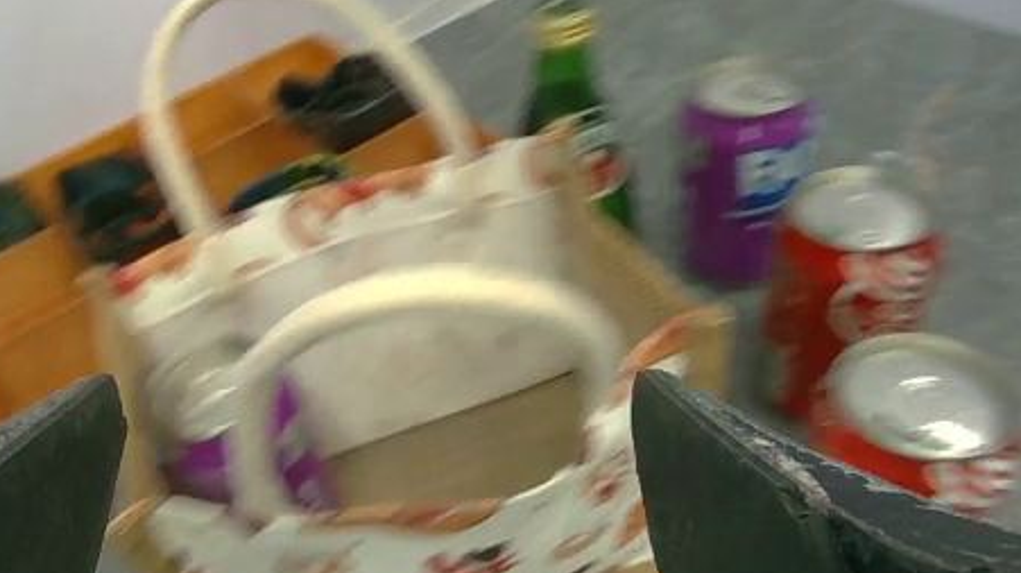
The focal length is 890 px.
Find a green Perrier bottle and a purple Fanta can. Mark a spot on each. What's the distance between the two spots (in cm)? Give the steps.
Green Perrier bottle: pixel (567, 93), depth ≈ 40.1 cm
Purple Fanta can: pixel (748, 123), depth ≈ 42.5 cm
Gap across the image ≈ 9.3 cm
Depth gap = 42.5 - 40.1 = 2.4 cm
Distance = sqrt(gap across the image^2 + depth gap^2) = sqrt(9.3^2 + 2.4^2) = 9.6 cm
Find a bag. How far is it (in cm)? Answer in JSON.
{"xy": [460, 381], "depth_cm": 44.6}
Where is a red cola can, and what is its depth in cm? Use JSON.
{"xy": [859, 245], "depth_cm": 34.8}
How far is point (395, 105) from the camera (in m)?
0.58
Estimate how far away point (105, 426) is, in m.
0.14
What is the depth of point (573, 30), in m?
0.38
